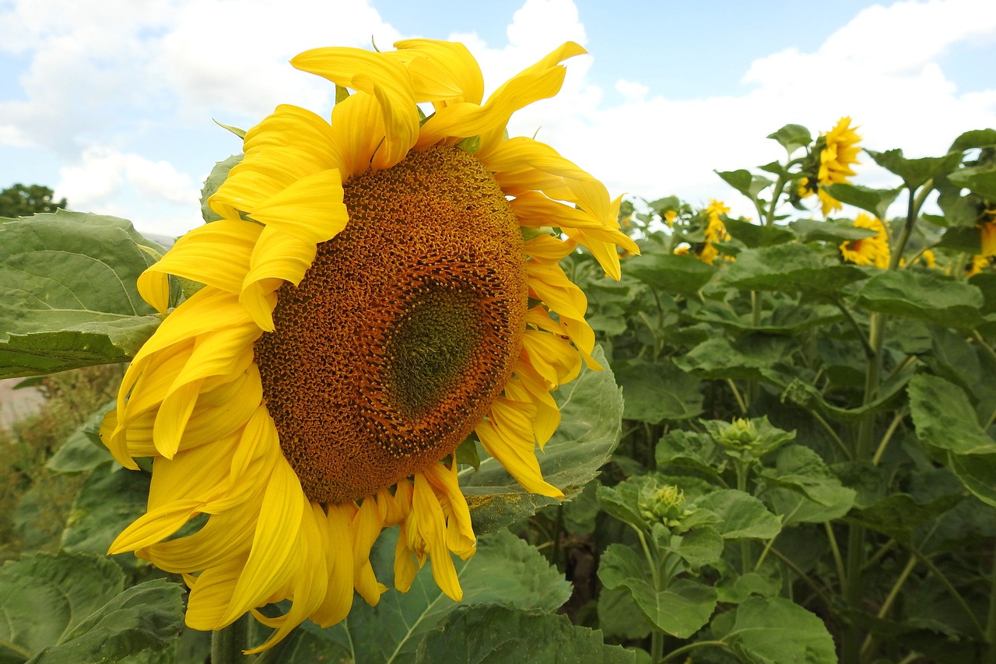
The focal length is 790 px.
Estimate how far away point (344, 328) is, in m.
0.343
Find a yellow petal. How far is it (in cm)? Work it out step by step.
Pixel: (271, 542)
Edges: (227, 622), (292, 471)
Apparent size = √((292 - 227)² + (622 - 471)²) = 164 px
Real size ≈ 6.7 cm
Depth = focal length × real size / apparent size = 790 × 6.7 / 164 = 32.3 cm
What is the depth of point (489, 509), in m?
0.418
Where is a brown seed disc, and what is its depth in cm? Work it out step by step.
Pixel: (398, 326)
Edges: (315, 500), (476, 162)
Apparent size = √((476 - 315)² + (500 - 162)²) = 374 px
Real size ≈ 17.2 cm
Depth = focal length × real size / apparent size = 790 × 17.2 / 374 = 36.3 cm
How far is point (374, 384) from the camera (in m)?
0.361
